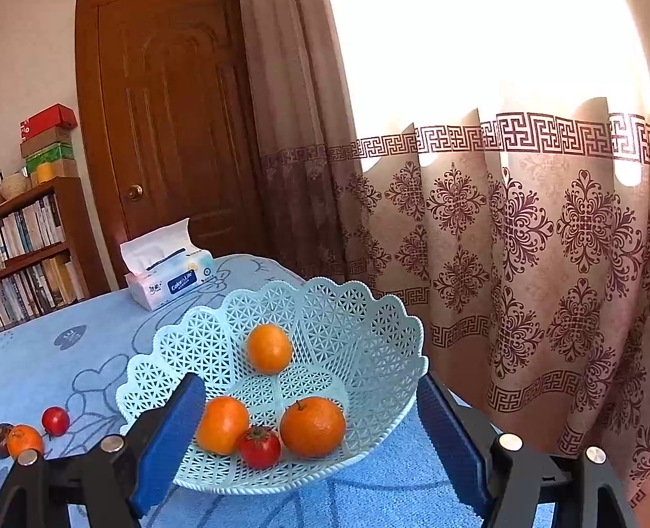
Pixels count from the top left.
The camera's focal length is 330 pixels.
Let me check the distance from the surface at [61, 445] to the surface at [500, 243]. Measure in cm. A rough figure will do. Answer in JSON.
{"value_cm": 63}
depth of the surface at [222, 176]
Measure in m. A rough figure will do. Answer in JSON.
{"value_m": 1.37}
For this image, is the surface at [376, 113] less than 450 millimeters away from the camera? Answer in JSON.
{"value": false}
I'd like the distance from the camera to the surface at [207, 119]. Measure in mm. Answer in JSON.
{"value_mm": 1283}
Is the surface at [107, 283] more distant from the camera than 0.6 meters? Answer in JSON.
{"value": true}
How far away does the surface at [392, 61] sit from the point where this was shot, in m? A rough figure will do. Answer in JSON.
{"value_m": 0.66}
